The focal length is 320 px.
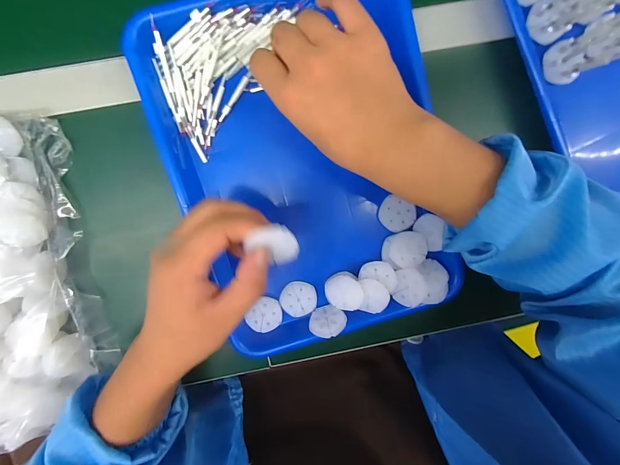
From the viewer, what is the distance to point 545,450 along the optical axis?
0.720 feet

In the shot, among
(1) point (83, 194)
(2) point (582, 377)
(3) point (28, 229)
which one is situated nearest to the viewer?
(2) point (582, 377)

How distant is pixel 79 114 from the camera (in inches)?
11.86

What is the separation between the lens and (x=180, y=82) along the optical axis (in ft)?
0.951

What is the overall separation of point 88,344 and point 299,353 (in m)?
0.217

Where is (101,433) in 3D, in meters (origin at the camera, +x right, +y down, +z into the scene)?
(-0.164, 0.158, 0.250)

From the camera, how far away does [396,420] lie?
284 millimetres

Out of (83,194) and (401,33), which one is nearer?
(401,33)

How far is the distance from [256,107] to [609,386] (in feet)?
1.149

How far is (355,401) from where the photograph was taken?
31.7 centimetres

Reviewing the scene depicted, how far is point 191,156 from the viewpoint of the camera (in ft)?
1.008

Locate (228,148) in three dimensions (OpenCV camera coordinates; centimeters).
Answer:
(-8.0, -8.3, 31.5)

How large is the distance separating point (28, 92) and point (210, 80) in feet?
0.583

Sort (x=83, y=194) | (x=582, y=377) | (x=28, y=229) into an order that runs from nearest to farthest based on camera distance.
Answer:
(x=582, y=377) → (x=28, y=229) → (x=83, y=194)

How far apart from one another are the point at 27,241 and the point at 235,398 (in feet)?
0.818

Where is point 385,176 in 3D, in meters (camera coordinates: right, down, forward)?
(0.057, -0.042, 0.242)

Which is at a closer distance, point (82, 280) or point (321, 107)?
point (321, 107)

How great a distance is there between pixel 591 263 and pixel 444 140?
12.8cm

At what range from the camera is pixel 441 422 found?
24.3 cm

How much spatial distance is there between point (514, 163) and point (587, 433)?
7.32 inches

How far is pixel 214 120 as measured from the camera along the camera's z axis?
0.301 metres

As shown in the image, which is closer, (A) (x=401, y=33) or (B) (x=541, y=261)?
(B) (x=541, y=261)

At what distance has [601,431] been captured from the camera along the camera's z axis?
0.678ft
